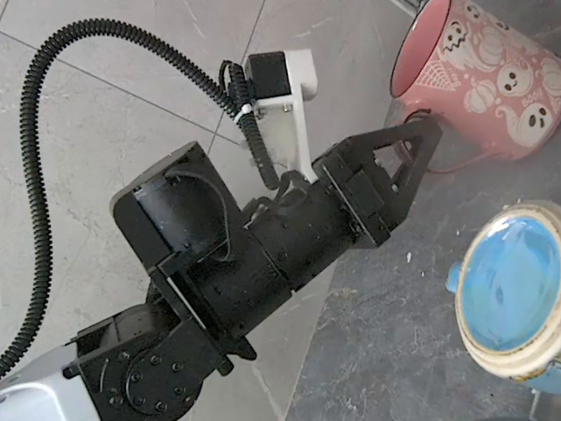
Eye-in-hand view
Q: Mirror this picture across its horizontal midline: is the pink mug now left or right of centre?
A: right
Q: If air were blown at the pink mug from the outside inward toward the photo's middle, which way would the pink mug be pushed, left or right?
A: left
